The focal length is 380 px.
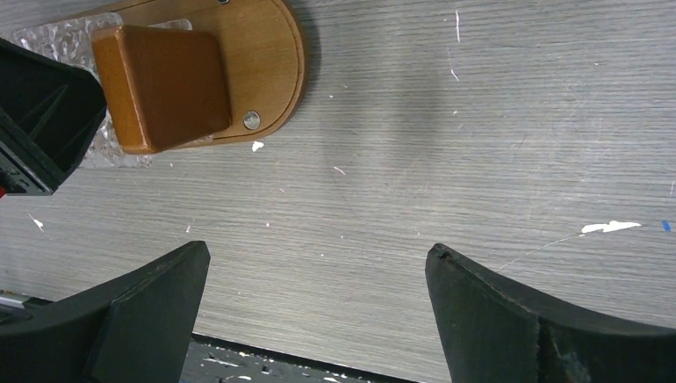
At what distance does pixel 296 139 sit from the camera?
272mm

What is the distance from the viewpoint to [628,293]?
243 mm

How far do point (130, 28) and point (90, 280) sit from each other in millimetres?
323

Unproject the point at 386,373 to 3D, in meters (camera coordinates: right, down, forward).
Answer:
(0.041, 0.154, 0.316)

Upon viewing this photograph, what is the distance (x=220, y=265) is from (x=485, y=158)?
23.1 centimetres

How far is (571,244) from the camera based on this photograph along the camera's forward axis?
0.243 metres

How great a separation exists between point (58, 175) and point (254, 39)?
130 mm

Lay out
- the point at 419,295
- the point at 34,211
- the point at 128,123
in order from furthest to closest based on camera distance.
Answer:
1. the point at 34,211
2. the point at 419,295
3. the point at 128,123

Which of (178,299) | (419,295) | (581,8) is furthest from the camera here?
(419,295)

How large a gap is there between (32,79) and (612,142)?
30.0 cm

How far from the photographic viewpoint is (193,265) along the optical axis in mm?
131

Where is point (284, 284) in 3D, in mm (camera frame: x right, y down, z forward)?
(-46, 78, 316)

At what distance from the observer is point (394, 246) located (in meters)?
0.277

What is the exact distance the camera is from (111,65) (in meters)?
0.171

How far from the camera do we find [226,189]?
11.90 inches

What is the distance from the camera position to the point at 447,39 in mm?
226

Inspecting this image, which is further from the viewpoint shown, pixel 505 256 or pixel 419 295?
pixel 419 295

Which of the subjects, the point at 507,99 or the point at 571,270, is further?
the point at 571,270

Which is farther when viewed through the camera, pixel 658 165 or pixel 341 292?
pixel 341 292

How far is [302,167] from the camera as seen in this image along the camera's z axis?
0.910 ft

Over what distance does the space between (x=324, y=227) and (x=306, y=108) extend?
8.8 cm

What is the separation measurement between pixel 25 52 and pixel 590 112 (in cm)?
28.5

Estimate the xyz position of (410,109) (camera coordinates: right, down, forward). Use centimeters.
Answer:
(4.5, -5.2, 24.4)
